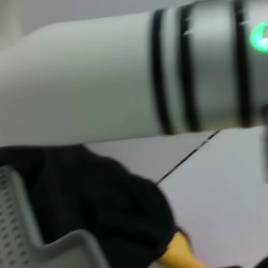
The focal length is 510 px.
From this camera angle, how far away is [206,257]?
0.660 meters

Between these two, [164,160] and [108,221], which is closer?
[108,221]

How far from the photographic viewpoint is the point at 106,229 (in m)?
0.538

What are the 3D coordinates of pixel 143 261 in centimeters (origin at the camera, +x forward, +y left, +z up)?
(46.1, -0.9, -11.2)

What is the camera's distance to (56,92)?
249mm

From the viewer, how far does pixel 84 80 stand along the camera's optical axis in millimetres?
245

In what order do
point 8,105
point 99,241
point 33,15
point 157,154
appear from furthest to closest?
point 157,154 > point 33,15 > point 99,241 > point 8,105

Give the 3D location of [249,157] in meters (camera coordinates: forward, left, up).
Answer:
(0.726, -0.166, -0.034)

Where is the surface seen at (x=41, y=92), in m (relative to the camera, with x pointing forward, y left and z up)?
(0.251, 0.044, 0.020)

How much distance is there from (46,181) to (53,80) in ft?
0.733

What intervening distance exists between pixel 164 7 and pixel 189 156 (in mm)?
240

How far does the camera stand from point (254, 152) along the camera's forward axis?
72.7 cm

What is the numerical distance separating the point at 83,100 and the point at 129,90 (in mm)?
23

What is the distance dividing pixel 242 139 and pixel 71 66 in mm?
550

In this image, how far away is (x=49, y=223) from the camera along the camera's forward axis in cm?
42.6

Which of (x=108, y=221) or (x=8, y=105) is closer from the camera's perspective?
(x=8, y=105)

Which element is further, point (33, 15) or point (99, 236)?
point (33, 15)

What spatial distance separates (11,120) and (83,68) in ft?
0.150

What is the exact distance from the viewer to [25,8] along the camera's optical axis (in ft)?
2.163

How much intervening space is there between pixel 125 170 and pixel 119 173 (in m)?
0.021

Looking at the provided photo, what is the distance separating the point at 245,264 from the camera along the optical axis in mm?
613

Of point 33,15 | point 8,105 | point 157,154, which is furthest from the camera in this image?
point 157,154

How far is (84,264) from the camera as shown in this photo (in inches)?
14.44
